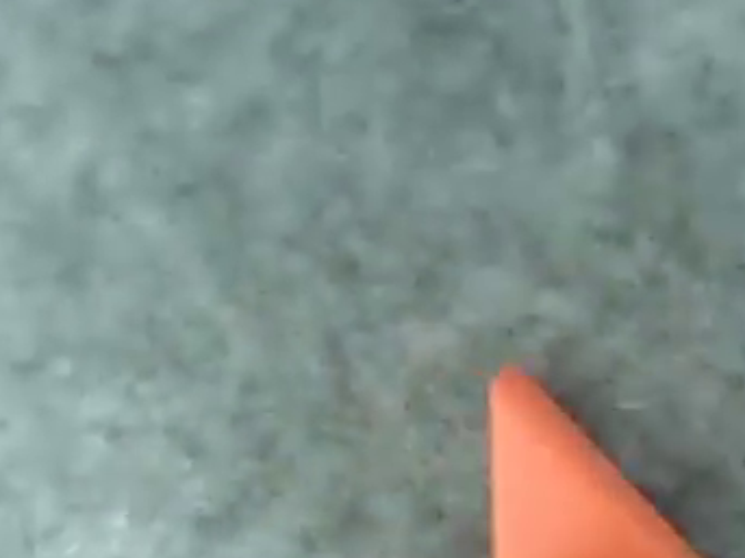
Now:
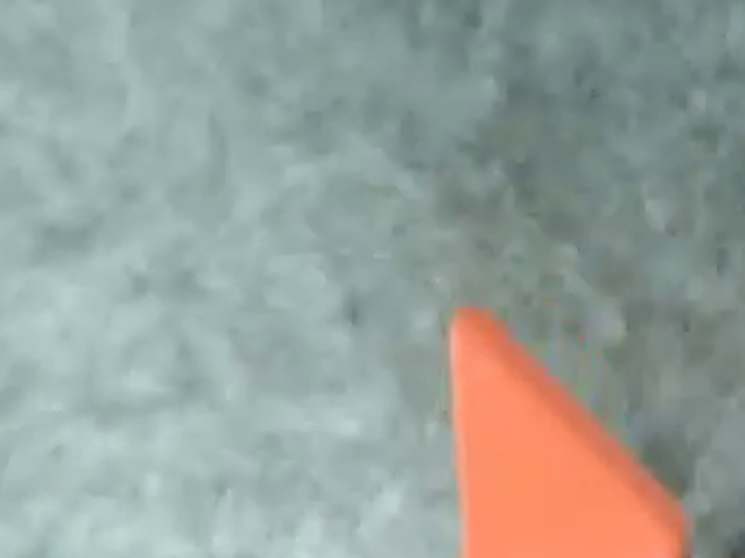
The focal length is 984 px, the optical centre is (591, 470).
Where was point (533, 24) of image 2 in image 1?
[628, 57]
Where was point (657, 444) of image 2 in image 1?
out of view
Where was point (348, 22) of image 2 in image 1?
[418, 156]
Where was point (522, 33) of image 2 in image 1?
[619, 73]
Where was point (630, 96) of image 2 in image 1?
out of view
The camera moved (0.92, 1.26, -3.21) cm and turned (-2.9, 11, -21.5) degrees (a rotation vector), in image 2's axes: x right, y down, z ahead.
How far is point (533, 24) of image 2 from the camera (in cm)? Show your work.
Same point in image 1: (628, 57)
Lens distortion: small
Corrected for the turn = (628, 57) rotated by (2.9, -11, 21.5) degrees = (603, 8)
Disparity in x = 603 - 533 = 70 px
Pixels from centre = 603 - 591 = 12 px
Depth = (focal length * move right - pixels from centre * move ahead) / disparity = (984 * 0.92 - 12 * (-3.21)) / 70 = (905.28 - (-38.52)) / 70 = 943.8 / 70 = 13.5 cm
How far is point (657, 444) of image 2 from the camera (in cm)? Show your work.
Same point in image 1: out of view, so can't triangulate
Depth ~ 15.5 cm
